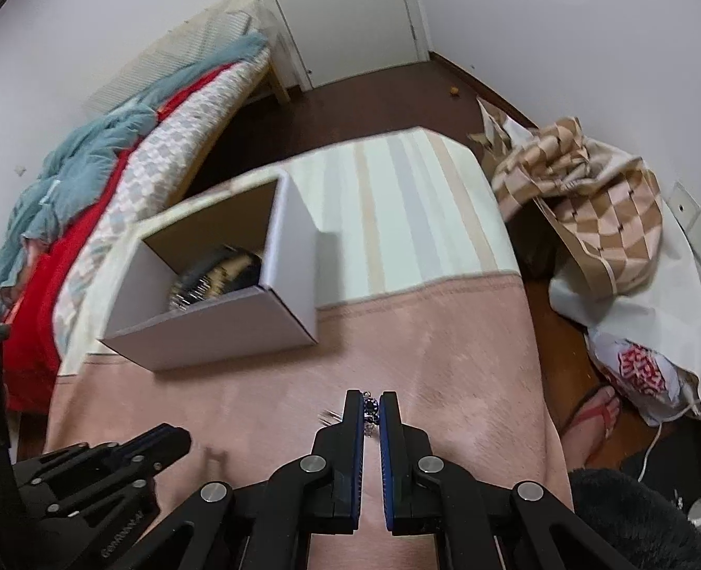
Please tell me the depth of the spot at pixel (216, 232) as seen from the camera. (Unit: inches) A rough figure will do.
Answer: It's about 11 in away.
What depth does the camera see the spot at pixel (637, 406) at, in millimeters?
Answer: Depth: 391 mm.
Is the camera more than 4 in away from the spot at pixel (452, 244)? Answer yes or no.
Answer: Yes
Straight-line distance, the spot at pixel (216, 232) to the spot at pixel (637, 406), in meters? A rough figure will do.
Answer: 0.73 m or so.
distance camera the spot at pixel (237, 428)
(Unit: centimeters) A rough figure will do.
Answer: Around 20 cm.
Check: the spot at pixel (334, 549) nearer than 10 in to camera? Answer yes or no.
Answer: Yes
